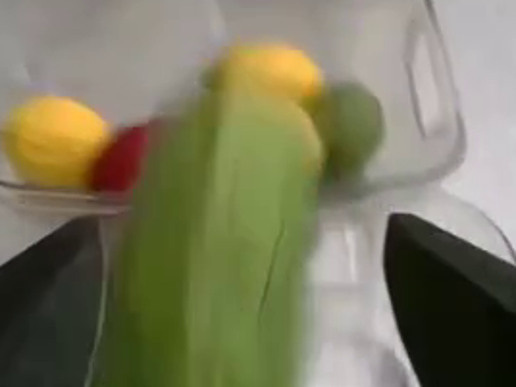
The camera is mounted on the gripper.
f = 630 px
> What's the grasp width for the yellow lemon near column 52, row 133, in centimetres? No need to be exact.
5 centimetres
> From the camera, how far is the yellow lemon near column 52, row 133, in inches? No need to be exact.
13 inches, roughly.
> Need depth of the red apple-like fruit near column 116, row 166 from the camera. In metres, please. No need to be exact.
Maybe 0.32 metres.
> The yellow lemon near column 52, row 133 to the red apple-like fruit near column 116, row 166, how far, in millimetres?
~40 millimetres
